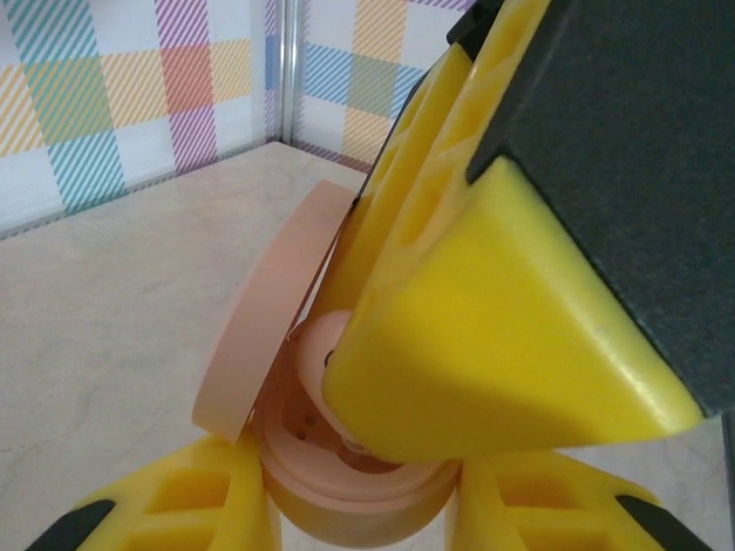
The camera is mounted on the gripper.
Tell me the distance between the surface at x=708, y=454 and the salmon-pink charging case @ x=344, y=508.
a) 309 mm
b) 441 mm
b) 441 mm
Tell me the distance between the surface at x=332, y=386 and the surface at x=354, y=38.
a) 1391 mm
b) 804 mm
b) 804 mm
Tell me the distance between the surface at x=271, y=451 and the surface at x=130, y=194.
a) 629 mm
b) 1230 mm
a) 629 mm
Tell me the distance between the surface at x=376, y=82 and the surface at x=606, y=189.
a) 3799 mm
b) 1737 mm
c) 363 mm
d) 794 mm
d) 794 mm
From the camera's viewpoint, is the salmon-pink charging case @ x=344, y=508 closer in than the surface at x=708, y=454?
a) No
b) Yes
b) Yes
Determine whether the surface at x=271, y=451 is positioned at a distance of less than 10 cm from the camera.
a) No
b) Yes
b) Yes
